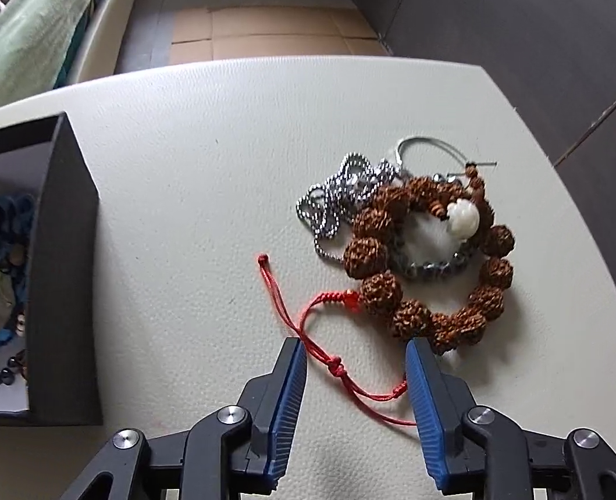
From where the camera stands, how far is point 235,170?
18.4 centimetres

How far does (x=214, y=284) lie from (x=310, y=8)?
1283 millimetres

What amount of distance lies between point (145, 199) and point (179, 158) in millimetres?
30

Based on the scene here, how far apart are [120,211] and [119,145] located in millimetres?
46

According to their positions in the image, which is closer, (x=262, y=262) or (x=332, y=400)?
(x=332, y=400)

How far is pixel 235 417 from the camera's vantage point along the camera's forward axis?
0.257ft

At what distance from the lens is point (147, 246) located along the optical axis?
6.18 inches

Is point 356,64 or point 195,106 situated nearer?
point 195,106

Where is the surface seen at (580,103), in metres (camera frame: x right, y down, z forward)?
(0.462, -0.262, 0.447)

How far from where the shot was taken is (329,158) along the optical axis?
197 millimetres

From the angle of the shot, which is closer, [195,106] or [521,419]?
[521,419]

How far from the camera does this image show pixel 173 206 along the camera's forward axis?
16.8 centimetres

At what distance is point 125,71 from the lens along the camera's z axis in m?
0.812

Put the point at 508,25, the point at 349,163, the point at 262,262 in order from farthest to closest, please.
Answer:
1. the point at 508,25
2. the point at 349,163
3. the point at 262,262

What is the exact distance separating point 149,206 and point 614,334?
293 millimetres

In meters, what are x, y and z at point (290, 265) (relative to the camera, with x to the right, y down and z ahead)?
(-0.008, 0.007, 0.165)

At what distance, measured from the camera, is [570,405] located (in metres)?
0.146

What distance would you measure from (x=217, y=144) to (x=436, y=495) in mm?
207

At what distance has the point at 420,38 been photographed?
84.5 centimetres

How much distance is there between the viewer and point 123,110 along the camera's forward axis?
191 millimetres

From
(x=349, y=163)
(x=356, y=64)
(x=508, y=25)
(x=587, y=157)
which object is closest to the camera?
(x=349, y=163)

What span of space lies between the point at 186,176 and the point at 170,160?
0.015 m

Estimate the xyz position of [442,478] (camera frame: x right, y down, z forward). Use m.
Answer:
(0.027, 0.049, 0.061)
